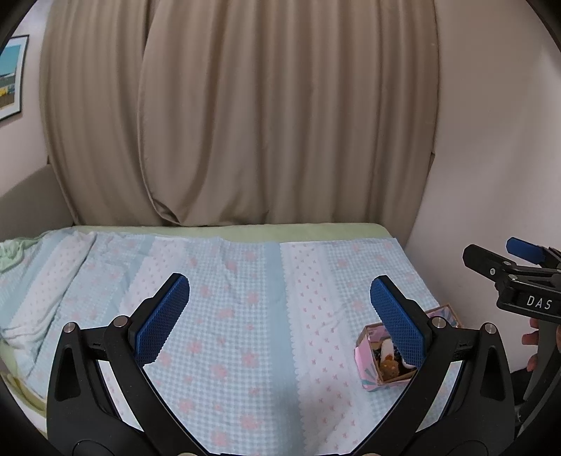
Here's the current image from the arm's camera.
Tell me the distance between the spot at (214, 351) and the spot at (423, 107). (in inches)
The segment joining the spot at (214, 351) and the spot at (423, 107) has a length of 47.7 inches.
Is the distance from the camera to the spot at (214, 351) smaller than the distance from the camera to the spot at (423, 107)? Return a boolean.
true
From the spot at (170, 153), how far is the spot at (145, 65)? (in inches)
The distance of the spot at (170, 153) from the spot at (145, 65) is about 15.1 inches.
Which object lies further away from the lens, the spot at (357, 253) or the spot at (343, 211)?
Of the spot at (357, 253) and the spot at (343, 211), the one with the larger depth is the spot at (343, 211).
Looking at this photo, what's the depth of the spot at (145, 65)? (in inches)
Looking through the camera, the spot at (145, 65) is about 21.2 inches away.
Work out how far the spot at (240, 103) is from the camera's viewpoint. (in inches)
In camera coordinates, the spot at (240, 103) has a depth of 28.3 inches.
